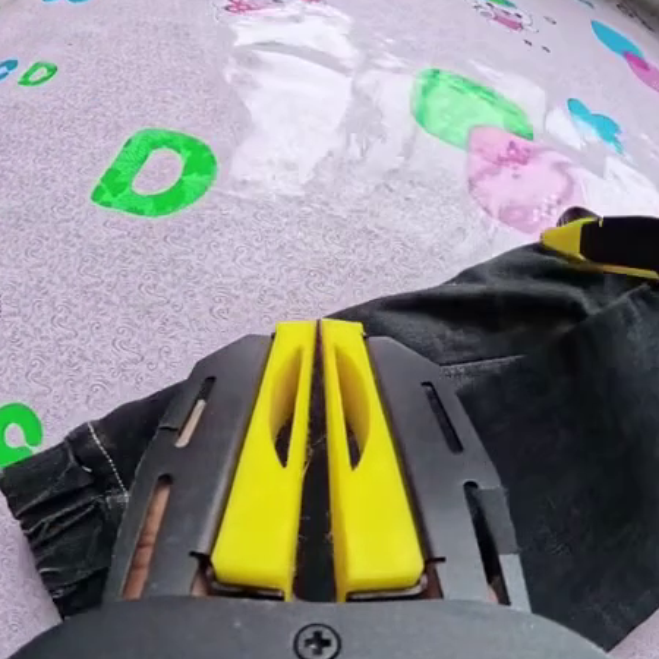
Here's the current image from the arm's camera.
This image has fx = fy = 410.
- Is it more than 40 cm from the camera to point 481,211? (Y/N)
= N
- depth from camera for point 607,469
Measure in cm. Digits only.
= 19.4
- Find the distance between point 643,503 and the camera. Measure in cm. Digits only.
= 18.9
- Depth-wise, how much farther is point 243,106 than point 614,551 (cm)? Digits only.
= 9.2
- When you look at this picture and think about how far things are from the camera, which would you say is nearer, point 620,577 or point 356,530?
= point 356,530
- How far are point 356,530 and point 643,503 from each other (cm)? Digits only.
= 22.8
